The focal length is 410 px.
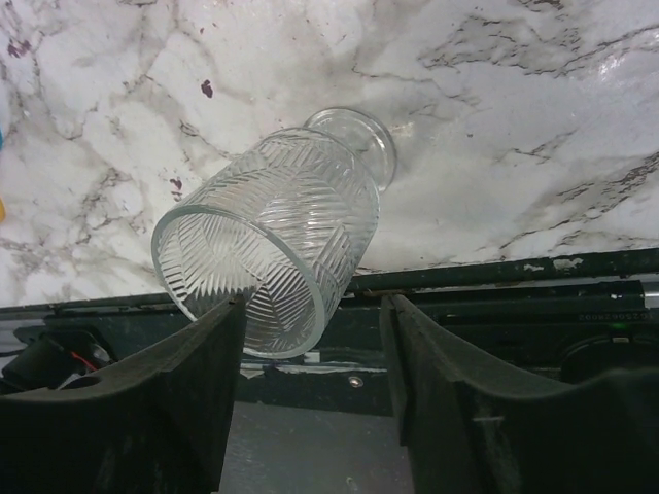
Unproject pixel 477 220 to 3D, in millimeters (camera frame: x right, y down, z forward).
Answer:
(77, -16, 216)

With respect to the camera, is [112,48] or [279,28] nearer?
[279,28]

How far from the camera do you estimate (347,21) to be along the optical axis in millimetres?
182

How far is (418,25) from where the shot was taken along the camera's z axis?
0.173 metres

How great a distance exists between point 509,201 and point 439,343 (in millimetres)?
135

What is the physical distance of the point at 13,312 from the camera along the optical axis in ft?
1.780

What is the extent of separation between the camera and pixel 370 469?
41.7cm

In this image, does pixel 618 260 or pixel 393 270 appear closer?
pixel 618 260

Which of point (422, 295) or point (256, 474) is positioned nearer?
point (422, 295)

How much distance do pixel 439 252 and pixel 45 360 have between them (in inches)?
19.93

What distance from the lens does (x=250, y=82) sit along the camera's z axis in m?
0.218

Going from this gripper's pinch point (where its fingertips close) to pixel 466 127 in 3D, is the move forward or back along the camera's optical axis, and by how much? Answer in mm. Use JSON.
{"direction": "forward", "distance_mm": 41}

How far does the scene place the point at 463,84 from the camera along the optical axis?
0.591ft

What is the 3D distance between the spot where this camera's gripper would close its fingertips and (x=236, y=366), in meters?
0.036

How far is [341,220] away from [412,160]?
83mm

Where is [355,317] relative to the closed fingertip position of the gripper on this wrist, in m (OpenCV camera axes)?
(0.023, 0.029, 0.144)

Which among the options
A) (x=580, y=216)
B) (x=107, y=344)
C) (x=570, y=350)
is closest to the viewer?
(x=580, y=216)

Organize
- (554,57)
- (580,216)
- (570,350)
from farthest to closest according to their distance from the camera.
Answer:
(570,350) > (580,216) > (554,57)

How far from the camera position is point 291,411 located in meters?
0.405

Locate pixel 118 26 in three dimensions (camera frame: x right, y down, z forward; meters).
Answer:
(-0.121, -0.127, 0.227)

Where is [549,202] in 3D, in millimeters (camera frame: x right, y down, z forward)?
(106, -23, 196)

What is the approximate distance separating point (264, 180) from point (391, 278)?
146 mm

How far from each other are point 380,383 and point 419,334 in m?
0.242

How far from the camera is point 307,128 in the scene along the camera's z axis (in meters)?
0.220

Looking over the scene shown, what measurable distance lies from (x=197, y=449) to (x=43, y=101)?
29.9cm

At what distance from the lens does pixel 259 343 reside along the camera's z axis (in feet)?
0.520

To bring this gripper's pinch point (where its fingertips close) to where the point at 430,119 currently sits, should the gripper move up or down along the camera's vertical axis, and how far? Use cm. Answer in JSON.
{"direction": "up", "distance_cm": 8.2}
